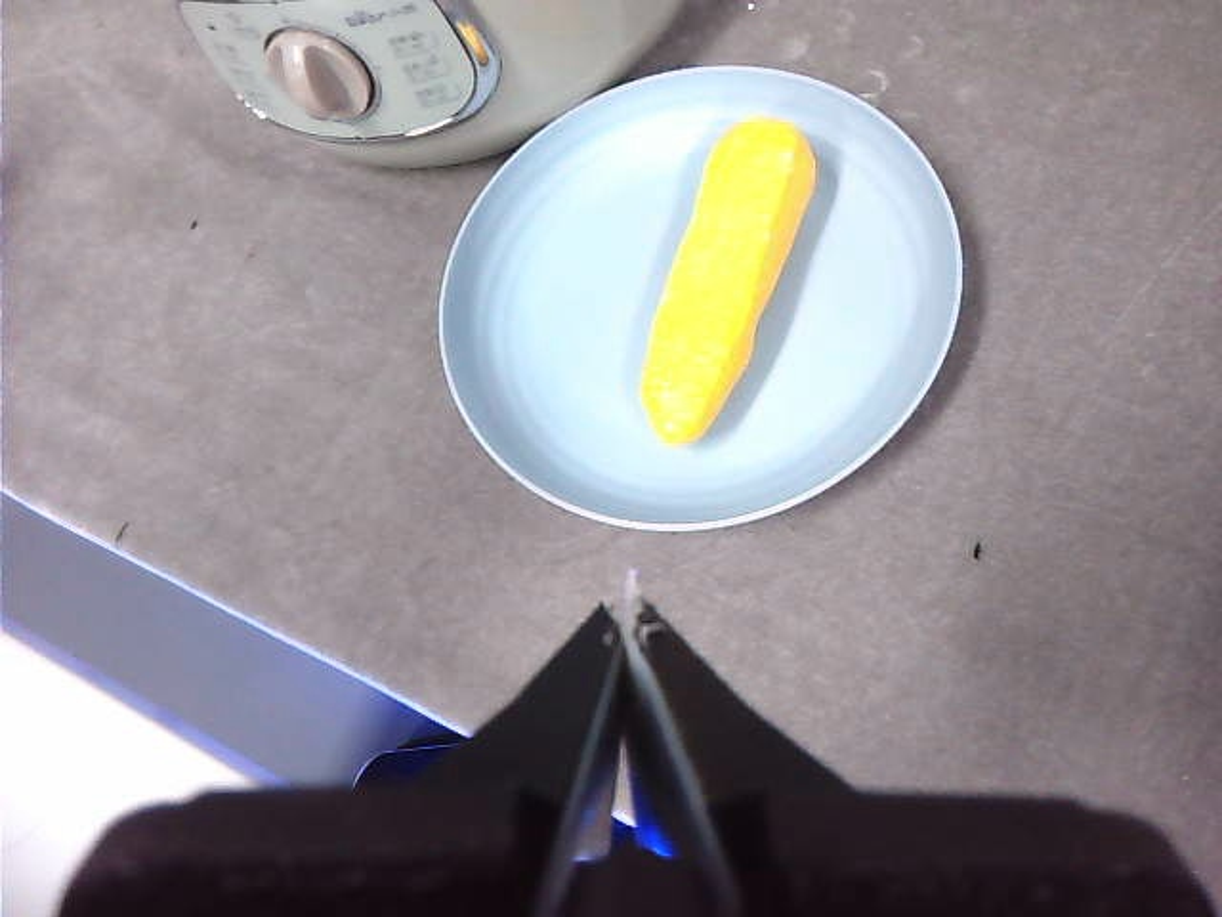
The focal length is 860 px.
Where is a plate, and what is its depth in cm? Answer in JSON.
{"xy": [535, 287], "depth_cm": 36.7}
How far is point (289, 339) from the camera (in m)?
0.391
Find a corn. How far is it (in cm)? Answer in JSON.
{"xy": [728, 276], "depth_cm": 31.1}
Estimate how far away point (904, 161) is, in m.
0.332
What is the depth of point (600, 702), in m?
0.099
